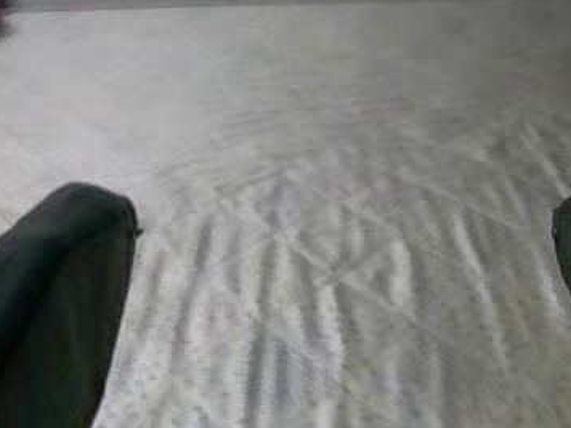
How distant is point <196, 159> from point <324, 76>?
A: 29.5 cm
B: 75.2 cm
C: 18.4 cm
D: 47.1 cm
A
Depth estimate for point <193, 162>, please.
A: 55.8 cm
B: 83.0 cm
B
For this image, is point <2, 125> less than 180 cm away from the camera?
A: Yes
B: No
A
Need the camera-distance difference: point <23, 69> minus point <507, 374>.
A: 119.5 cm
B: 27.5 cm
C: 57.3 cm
C
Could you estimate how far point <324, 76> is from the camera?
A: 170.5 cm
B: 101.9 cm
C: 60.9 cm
B
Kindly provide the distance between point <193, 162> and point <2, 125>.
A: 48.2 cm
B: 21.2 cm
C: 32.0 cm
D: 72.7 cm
C
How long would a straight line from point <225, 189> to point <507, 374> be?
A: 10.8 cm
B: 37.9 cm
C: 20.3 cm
B
